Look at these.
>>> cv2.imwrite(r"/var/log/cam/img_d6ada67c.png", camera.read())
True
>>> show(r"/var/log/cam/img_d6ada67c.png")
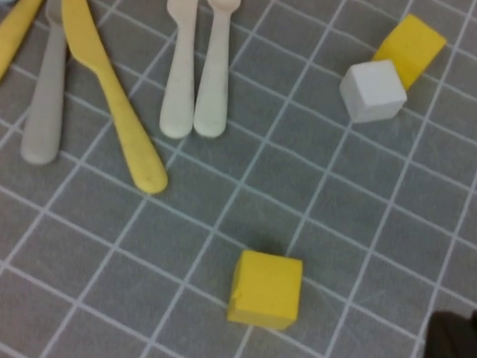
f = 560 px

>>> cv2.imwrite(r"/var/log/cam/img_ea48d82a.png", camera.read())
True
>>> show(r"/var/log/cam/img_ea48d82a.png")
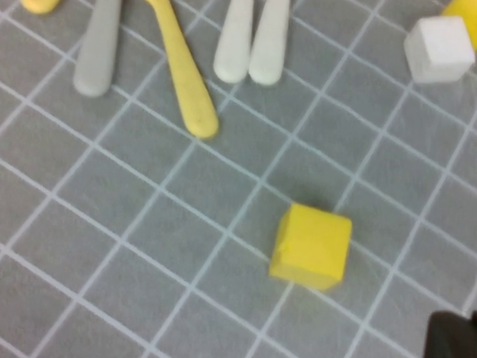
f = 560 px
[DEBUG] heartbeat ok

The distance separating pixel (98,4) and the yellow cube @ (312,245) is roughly 0.209 m.
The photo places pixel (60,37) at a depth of 0.367 m.
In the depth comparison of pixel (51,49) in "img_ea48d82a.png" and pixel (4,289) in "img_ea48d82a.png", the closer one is pixel (4,289) in "img_ea48d82a.png".
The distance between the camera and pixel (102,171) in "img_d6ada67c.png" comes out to 0.366 m.
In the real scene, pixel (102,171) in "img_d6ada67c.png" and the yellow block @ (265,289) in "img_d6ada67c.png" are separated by 0.135 m, point to point.
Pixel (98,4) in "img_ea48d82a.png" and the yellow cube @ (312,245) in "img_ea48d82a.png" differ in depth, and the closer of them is the yellow cube @ (312,245) in "img_ea48d82a.png".
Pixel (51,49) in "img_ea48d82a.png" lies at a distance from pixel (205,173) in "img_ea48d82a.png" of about 0.126 m.
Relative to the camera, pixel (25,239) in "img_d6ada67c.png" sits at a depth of 0.340 m.
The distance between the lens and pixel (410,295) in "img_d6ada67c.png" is 0.363 m.
